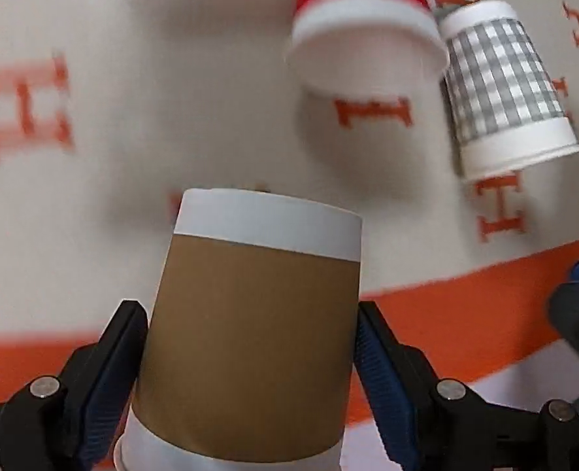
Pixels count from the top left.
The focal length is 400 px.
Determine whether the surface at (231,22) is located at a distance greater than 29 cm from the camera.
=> nope
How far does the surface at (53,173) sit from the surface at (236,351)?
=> 12.8 cm
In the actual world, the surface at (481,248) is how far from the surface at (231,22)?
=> 19.4 cm
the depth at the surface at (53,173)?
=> 15.7 cm
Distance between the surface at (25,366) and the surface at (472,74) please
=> 26.1 cm
